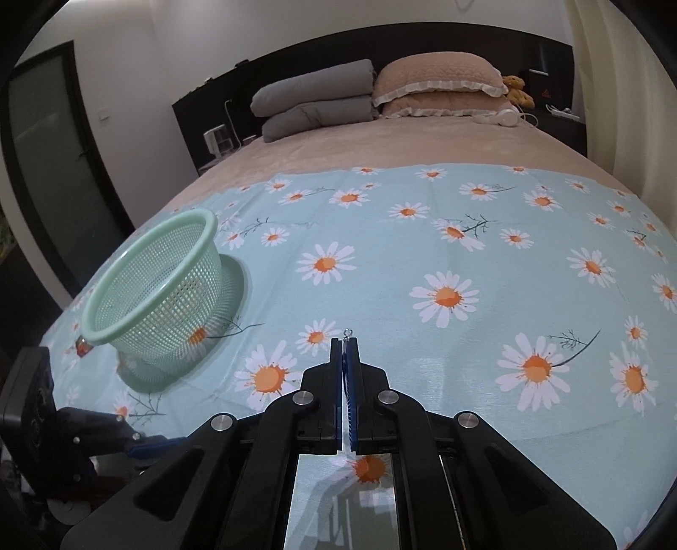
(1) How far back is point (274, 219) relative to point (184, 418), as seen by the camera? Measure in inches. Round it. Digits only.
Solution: 8
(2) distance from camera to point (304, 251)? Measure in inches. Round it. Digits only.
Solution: 12
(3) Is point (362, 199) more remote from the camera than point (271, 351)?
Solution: yes
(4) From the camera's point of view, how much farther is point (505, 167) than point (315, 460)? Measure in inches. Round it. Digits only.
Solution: 10
